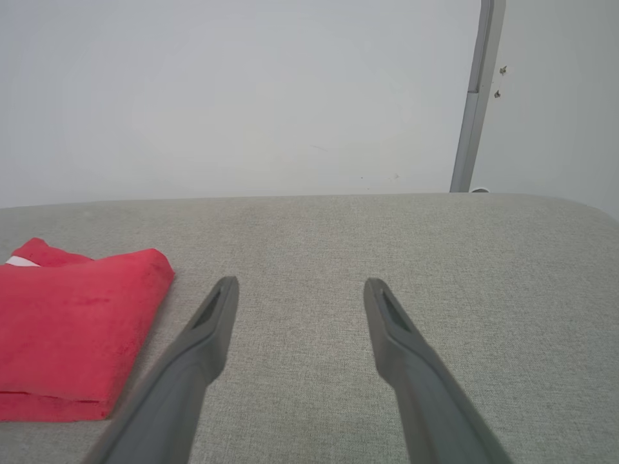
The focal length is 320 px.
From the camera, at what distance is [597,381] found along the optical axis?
0.197m

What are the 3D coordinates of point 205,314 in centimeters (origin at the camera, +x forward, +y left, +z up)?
(9.0, 3.0, -2.4)

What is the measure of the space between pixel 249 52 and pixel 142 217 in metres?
0.319

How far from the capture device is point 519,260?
0.290 metres

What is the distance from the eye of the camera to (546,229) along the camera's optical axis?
334 millimetres

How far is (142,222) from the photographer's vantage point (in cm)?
39.8

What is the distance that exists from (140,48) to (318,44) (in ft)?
0.975

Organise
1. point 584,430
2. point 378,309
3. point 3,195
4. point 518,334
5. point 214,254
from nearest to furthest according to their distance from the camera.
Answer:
point 378,309
point 584,430
point 518,334
point 214,254
point 3,195

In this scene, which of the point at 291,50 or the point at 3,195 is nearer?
the point at 291,50

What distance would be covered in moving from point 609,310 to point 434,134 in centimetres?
39.2

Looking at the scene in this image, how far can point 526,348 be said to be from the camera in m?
0.217

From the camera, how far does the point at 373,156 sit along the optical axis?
0.590m

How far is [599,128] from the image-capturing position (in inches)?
23.52

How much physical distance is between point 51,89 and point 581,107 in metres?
0.969

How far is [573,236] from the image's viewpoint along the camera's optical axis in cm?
32.3

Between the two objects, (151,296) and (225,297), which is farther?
(151,296)

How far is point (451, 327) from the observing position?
231 mm

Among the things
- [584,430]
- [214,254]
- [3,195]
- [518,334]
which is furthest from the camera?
[3,195]

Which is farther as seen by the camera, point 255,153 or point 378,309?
point 255,153

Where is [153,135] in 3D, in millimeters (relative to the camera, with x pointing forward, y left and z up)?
(593, 298, 182)

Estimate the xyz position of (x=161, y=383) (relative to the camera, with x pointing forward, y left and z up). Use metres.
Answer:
(0.070, 0.033, -0.034)

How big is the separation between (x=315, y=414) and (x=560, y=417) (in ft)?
0.453

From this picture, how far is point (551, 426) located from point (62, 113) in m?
0.798
